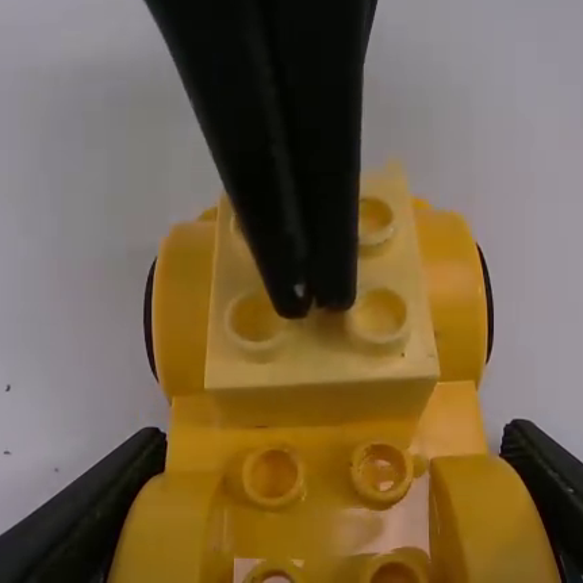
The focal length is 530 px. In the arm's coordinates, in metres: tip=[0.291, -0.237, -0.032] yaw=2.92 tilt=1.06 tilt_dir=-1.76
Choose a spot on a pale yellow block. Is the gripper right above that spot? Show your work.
Pale yellow block: pixel (321, 364)
Where the gripper would land: (335, 455)
Error right in the image ≈ 0.000 m
Error up in the image ≈ 0.004 m
Image right, in the arm's axes = (cos(yaw), sin(yaw)) = (cos(2.92), sin(2.92)) = (-0.976, 0.220)
Image up, in the arm's axes = (-sin(yaw), cos(yaw)) = (-0.220, -0.976)
Move = error right × image right + error up × image up = 0.000 × (-0.976, 0.220) + 0.004 × (-0.220, -0.976) = (-0.001, -0.004) m
Goal = tip + move = (0.291, -0.237) + (-0.001, -0.004) = (0.290, -0.241) m
Distance to move = √((-0.001)² + (-0.004)²) = 0.004 m
Lined up (within 0.02 m)? 0.004 < 0.02, so yes
